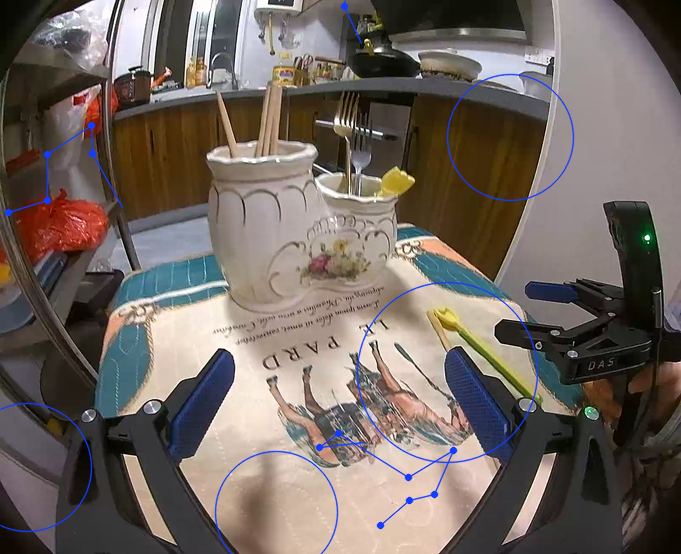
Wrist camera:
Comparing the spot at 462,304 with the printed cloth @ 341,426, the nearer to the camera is the printed cloth @ 341,426.
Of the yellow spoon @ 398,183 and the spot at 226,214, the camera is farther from the yellow spoon @ 398,183.
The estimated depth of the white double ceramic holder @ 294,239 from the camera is 0.183 m.
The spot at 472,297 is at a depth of 0.267 m.
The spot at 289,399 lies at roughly 0.160 m from the camera.
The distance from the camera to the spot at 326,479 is 0.118 m.
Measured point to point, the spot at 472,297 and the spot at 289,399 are 0.222 m apart.
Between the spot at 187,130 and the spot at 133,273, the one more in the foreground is the spot at 133,273.
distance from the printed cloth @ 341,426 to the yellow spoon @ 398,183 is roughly 0.183 m
